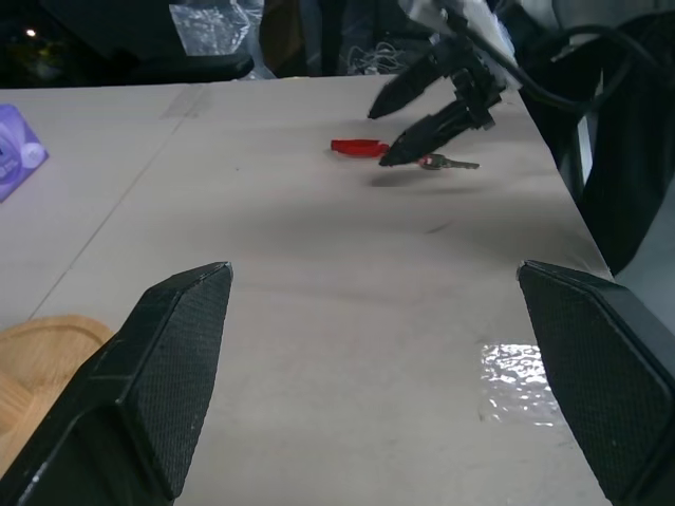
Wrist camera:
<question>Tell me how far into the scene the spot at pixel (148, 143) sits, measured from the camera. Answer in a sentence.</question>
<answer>It's about 18.6 inches away.</answer>
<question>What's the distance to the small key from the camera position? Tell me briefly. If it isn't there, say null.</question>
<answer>Estimated at 14.6 inches.</answer>
